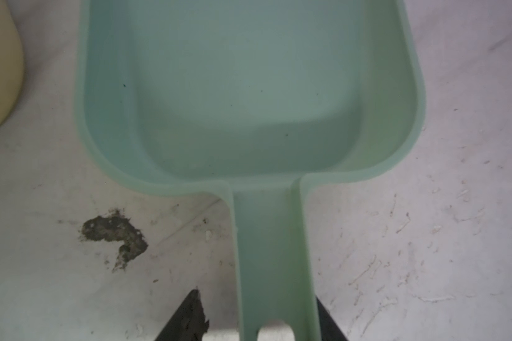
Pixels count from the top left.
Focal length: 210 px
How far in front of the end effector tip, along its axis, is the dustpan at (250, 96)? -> About 58 millimeters
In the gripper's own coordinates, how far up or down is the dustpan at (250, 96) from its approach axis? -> 76 millimeters up
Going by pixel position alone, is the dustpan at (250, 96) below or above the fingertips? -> Above
